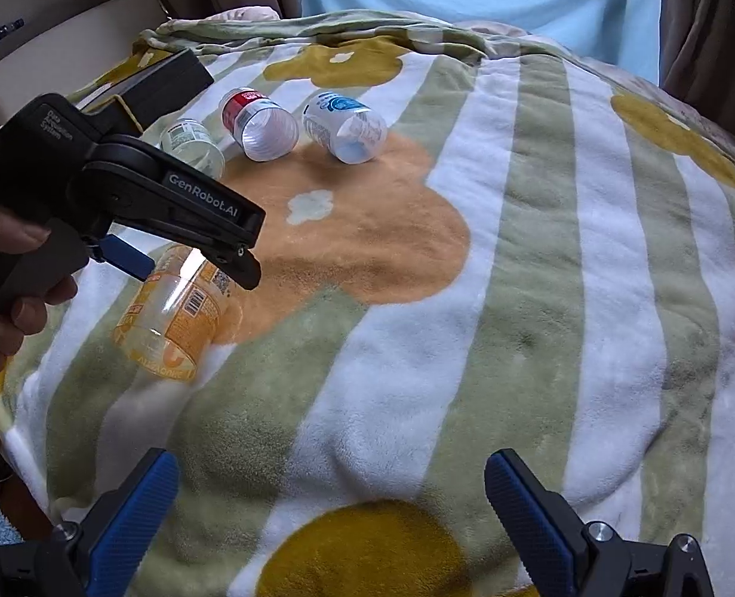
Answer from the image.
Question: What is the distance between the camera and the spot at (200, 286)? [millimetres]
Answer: 209 mm

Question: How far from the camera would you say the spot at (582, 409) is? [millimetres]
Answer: 176 mm

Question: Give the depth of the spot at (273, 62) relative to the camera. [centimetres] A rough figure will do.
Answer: 56 cm

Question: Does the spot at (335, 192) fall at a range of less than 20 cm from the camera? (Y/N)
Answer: N

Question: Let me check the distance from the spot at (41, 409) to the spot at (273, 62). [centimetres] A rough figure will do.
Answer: 64 cm

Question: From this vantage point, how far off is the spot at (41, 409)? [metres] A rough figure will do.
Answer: 0.20 m

